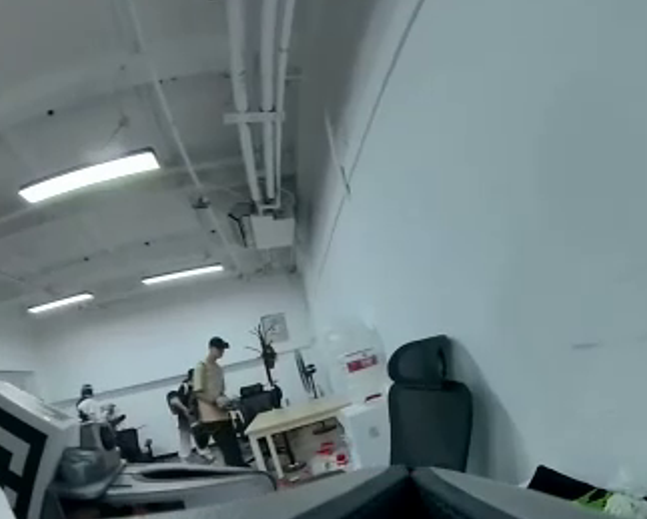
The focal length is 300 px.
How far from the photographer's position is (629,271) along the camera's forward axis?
31.2cm

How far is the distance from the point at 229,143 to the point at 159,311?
137.05 inches

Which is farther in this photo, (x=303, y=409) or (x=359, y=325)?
(x=303, y=409)

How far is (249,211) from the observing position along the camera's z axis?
3791 mm

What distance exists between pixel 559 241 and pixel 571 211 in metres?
0.06

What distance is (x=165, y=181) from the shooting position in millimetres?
3711

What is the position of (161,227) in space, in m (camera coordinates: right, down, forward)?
(-2.399, -0.516, 4.568)

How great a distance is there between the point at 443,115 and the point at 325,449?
220.1 centimetres

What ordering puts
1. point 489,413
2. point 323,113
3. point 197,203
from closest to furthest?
point 489,413 → point 323,113 → point 197,203

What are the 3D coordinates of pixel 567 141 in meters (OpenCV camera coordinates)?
(0.409, -0.234, 0.419)

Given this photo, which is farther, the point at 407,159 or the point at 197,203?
the point at 197,203

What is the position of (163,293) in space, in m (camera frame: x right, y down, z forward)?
(-2.927, 0.529, 5.538)

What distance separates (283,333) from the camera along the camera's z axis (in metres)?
5.38

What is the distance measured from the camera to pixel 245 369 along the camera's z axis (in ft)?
17.11

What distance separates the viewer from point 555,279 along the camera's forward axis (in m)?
0.47

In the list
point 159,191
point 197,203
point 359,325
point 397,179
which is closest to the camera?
point 397,179

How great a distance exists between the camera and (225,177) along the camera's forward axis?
3.81 meters

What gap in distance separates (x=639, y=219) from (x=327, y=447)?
91.20 inches

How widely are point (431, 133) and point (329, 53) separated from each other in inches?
66.62

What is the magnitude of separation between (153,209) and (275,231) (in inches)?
67.43

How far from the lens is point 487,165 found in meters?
0.65

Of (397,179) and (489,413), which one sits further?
(397,179)

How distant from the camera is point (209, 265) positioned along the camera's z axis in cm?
509.7
